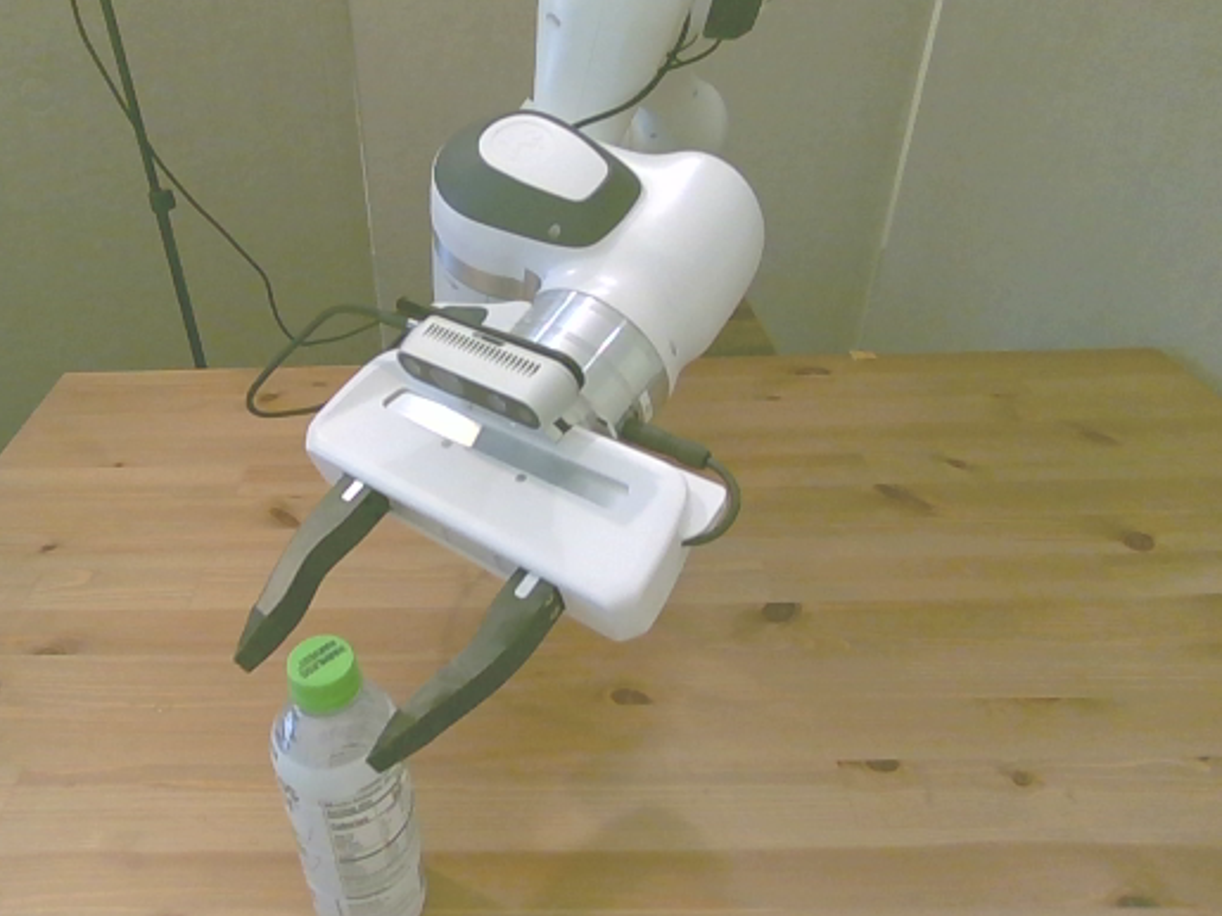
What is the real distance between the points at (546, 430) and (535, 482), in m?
0.026
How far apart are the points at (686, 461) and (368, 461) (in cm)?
14.8
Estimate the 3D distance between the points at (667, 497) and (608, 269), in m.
0.127
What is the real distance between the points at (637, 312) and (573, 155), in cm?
9.1
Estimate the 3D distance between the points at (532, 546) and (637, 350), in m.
0.110
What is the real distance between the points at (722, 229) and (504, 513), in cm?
18.9
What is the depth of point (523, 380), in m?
0.436
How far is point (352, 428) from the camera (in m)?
0.461
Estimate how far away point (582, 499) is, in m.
0.398
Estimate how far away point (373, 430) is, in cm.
45.6
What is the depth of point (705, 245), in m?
0.460
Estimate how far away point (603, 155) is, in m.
0.467
